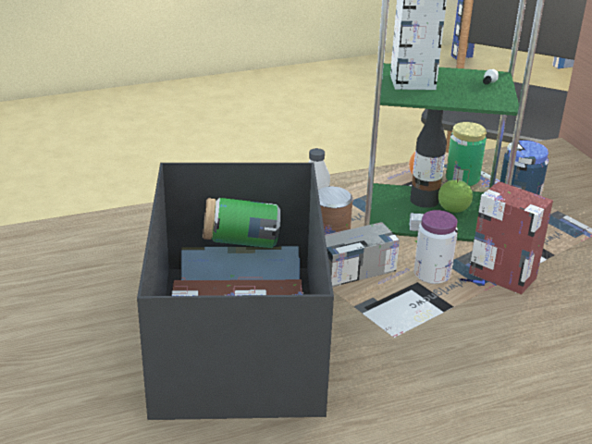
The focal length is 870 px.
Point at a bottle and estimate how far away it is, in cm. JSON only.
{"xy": [428, 161], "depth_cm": 171.7}
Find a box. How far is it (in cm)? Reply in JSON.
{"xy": [240, 263], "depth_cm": 145.5}
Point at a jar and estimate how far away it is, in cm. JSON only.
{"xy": [466, 153], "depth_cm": 181.7}
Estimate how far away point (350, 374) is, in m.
1.348
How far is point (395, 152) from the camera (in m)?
3.449
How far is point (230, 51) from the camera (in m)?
4.050
